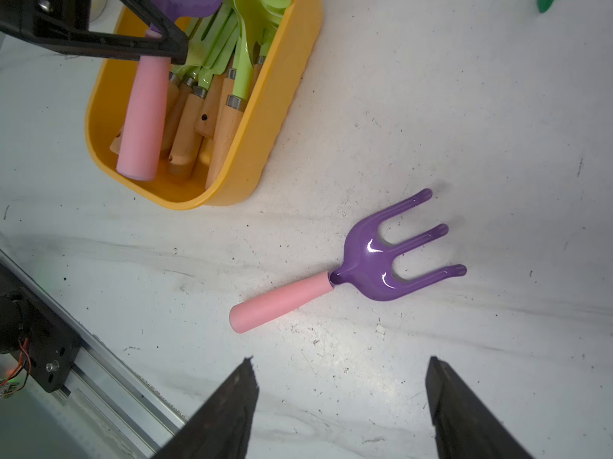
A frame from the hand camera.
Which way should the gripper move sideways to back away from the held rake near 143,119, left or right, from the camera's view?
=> right
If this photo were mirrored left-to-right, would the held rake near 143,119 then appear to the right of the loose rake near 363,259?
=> yes
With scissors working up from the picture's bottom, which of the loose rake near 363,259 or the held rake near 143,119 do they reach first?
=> the loose rake
